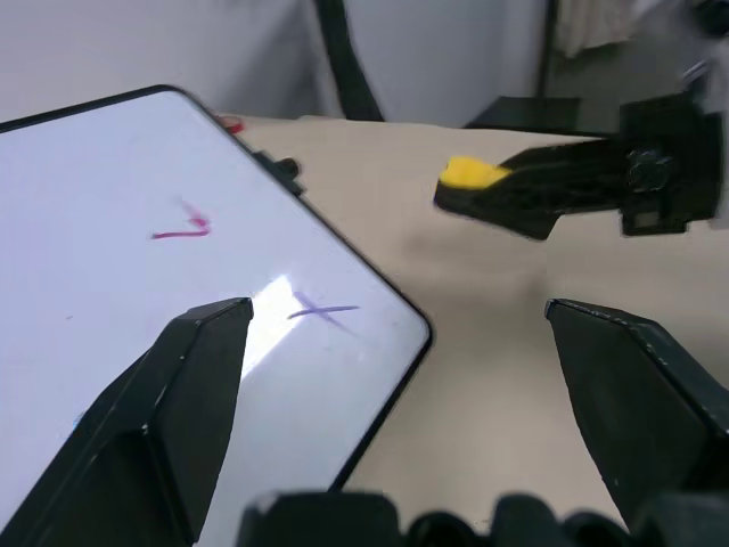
(1) What depth does the camera see the cross at (321, 311) at? Use a full sentence.
Solution: The distance between the lens and the cross at (321, 311) is 0.213m.
(2) camera to the point at (370, 350) distance pls
Use a full sentence.
Solution: As far as I can tell, the point at (370, 350) is 0.217m from the camera.
(3) Straight-line distance, the point at (226, 217) to the point at (337, 254)? Use a full sentence.
Solution: The real-world distance between the point at (226, 217) and the point at (337, 254) is approximately 0.059m.
